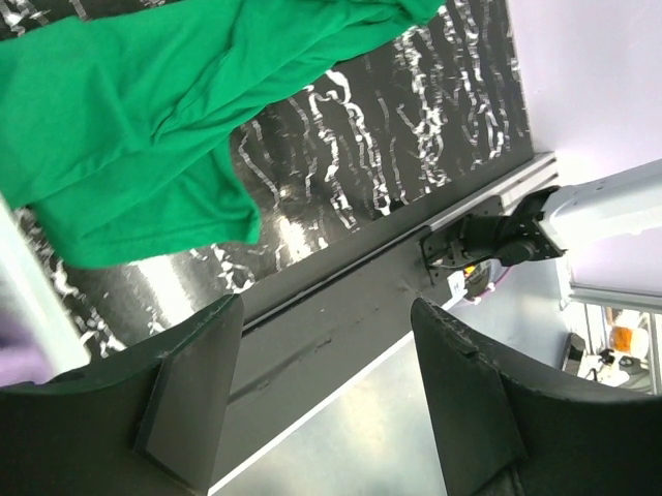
Question: Is the green cloth near (122, 107) on the left or right of the gripper as seen in the photo?
Answer: left

Question: If the gripper moves 3 inches in the direction it points, is it still short of the green cloth near (122, 107), or not? Write 1 for yes and 0 for no.
Answer: 1

